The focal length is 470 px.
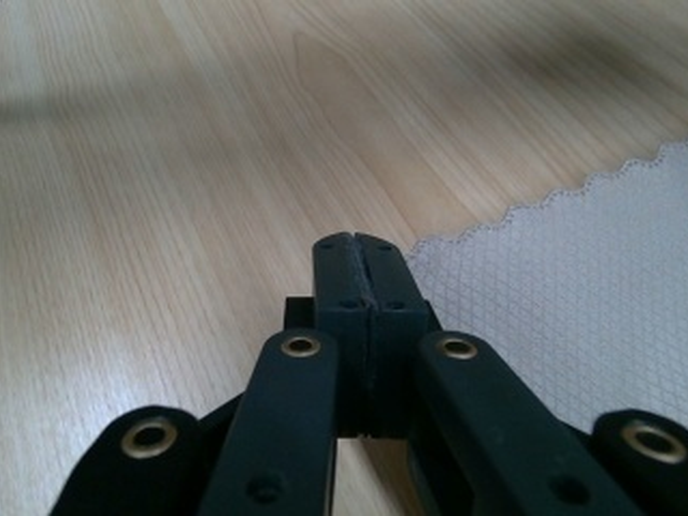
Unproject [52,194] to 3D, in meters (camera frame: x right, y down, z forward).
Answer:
(-0.095, -0.021, 0.146)

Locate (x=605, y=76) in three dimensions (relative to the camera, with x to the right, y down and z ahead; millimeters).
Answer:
(107, -75, 199)

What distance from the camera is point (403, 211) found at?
0.154 meters

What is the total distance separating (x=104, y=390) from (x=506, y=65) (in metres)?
0.190

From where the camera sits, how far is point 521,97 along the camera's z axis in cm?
18.8

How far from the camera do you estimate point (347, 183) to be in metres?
0.159

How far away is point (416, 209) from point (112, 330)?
0.099 metres

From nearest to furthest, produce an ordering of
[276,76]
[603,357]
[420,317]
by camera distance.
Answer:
[420,317], [603,357], [276,76]

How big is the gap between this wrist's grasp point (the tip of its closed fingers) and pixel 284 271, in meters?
0.033

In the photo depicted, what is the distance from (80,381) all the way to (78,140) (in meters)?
0.088

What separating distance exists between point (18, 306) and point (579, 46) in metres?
0.236

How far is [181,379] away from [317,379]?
0.073m

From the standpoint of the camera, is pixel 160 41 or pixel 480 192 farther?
pixel 160 41

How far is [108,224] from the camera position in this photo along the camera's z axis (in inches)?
5.60

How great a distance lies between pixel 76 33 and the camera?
187 millimetres

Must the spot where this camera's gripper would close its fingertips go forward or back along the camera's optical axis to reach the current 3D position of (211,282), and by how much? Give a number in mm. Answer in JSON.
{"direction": "forward", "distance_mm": 23}

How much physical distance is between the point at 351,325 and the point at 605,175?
0.451 ft

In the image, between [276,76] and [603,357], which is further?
[276,76]

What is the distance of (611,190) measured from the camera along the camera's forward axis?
0.548 ft

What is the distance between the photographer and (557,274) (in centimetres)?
14.8

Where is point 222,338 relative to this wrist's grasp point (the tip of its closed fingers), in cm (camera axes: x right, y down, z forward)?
(-3.5, 1.6, 1.5)

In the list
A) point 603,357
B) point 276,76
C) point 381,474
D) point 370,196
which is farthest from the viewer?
point 276,76

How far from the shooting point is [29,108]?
0.537 ft

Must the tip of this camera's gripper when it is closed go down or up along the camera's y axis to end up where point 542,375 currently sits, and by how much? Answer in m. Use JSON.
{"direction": "down", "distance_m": 0.025}

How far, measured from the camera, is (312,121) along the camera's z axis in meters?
0.172

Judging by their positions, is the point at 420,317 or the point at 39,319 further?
the point at 39,319

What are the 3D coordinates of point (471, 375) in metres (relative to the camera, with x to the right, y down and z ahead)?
(0.017, 0.016, 0.064)
